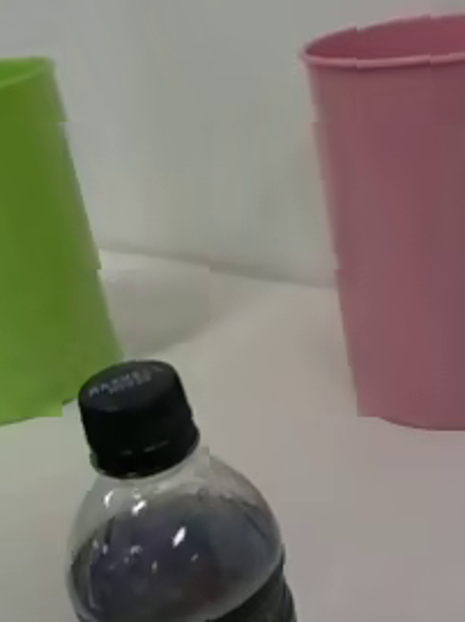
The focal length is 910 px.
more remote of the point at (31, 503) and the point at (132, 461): point at (31, 503)
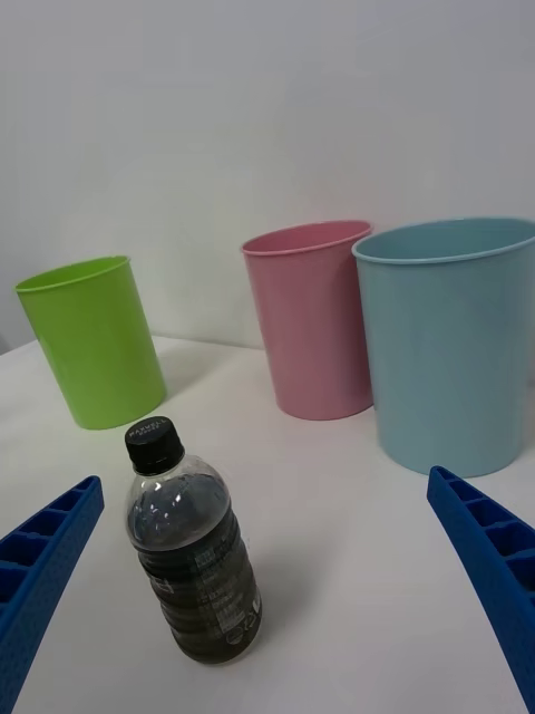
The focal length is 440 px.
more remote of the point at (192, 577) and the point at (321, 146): point at (321, 146)
